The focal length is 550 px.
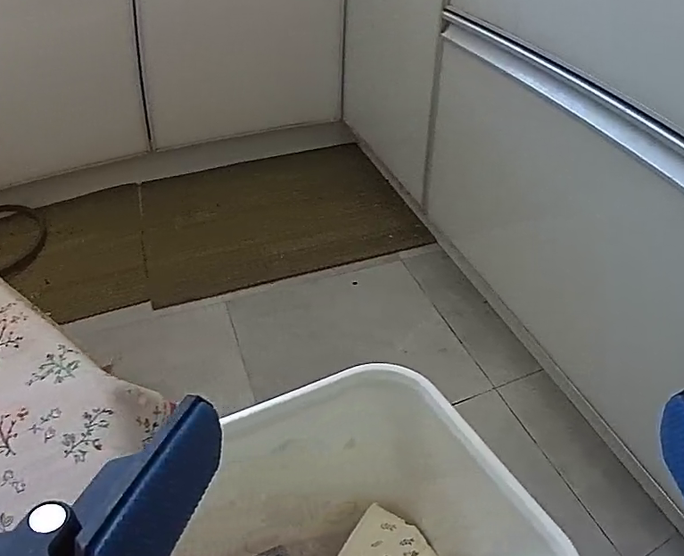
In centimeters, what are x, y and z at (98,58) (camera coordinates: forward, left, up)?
(87.2, 45.6, 38.1)

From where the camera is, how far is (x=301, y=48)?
999mm

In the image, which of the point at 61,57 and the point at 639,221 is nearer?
the point at 639,221

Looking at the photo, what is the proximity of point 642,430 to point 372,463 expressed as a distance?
27.6 centimetres

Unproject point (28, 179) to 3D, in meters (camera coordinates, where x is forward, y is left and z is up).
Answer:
(0.958, 0.634, 0.181)

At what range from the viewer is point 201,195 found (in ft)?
3.450

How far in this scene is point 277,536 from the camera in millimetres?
447

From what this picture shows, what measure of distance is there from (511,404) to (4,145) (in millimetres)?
991

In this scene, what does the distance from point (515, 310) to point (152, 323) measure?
1.704 feet

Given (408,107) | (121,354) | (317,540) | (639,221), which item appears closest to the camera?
(639,221)

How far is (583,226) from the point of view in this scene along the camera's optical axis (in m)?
0.498

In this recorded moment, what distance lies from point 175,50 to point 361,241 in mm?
492

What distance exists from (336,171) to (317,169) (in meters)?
0.040

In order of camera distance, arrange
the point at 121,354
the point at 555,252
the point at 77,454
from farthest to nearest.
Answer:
the point at 121,354
the point at 555,252
the point at 77,454

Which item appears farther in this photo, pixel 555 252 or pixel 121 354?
pixel 121 354

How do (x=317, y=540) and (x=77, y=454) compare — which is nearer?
(x=77, y=454)

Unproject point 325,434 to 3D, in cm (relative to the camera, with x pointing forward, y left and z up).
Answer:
(39.6, 1.4, -11.5)

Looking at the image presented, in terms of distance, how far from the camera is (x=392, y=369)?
1.251ft

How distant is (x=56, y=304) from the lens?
0.818 meters

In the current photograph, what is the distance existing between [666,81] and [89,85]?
925mm

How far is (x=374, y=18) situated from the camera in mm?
855

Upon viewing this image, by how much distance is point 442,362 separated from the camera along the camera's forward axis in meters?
0.730

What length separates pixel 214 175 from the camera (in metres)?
1.105
